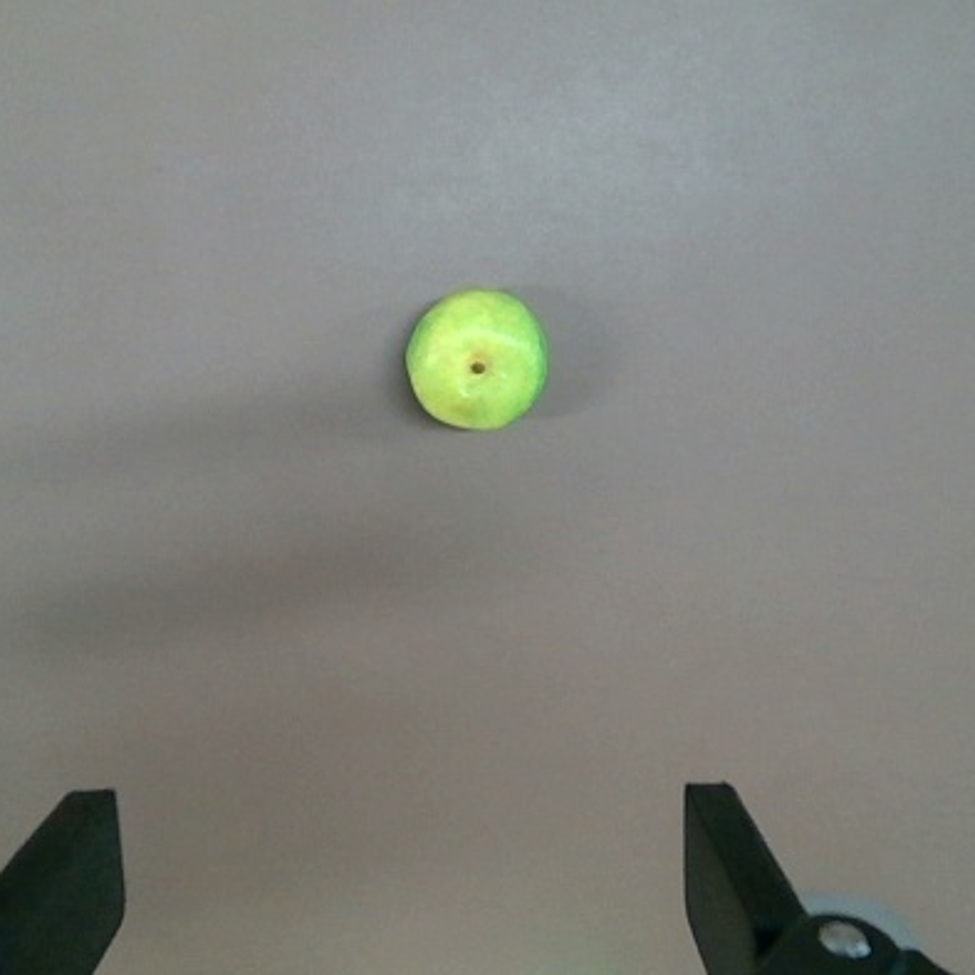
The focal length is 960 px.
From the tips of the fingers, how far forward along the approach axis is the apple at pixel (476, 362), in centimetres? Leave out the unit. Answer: 37.8
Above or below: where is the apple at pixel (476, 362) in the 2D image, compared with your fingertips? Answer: above
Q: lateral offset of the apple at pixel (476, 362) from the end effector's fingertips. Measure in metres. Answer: 0.020 to the right
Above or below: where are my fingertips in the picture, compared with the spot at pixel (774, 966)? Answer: above
